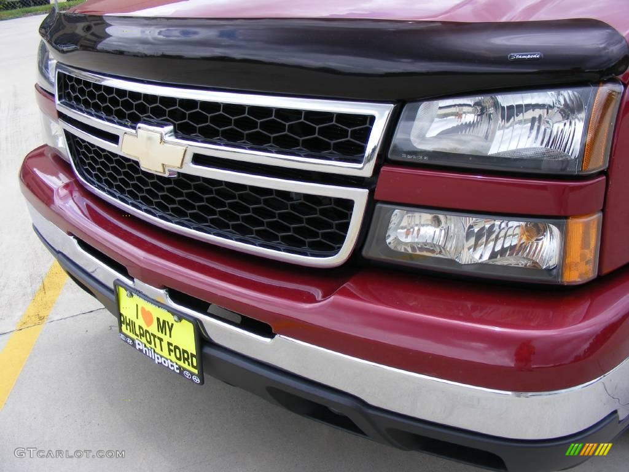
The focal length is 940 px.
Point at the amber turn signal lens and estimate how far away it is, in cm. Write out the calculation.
Pixel: (601, 128)
Opposite edges: (590, 171), (610, 85)
Size in the image = sqrt((610 - 590)^2 + (171 - 85)^2) = 88 px
Actual size: about 15.4 cm
Distance = focal length * actual size / size in the image = 940 * 15.4 / 88 = 164.5 cm
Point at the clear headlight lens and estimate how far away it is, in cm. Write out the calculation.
Pixel: (487, 243)
Opposite edges: (370, 234), (596, 253)
Size in the image = sqrt((596 - 370)^2 + (253 - 234)^2) = 227 px
Actual size: about 42.2 cm
Distance = focal length * actual size / size in the image = 940 * 42.2 / 227 = 174.7 cm
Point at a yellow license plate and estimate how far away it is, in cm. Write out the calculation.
Pixel: (159, 334)
Opposite edges: (115, 286), (202, 372)
Size in the image = sqrt((202 - 115)^2 + (372 - 286)^2) = 122 px
Actual size: about 28.1 cm
Distance = focal length * actual size / size in the image = 940 * 28.1 / 122 = 216.5 cm
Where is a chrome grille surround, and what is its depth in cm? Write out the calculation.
Pixel: (239, 155)
Opposite edges: (61, 120), (368, 190)
Size in the image = sqrt((368 - 61)^2 + (190 - 120)^2) = 315 px
Actual size: about 63.1 cm
Distance = focal length * actual size / size in the image = 940 * 63.1 / 315 = 188.3 cm
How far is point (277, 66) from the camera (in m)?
1.806
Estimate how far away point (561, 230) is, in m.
1.693
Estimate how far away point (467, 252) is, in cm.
176.5
